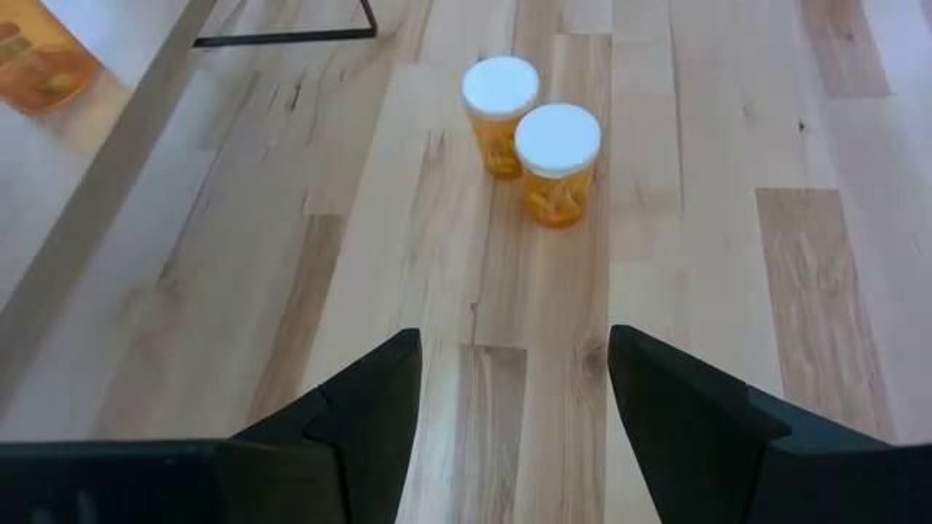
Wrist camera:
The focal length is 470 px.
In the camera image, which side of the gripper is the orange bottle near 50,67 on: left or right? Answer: left
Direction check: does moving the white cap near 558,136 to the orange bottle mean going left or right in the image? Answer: left
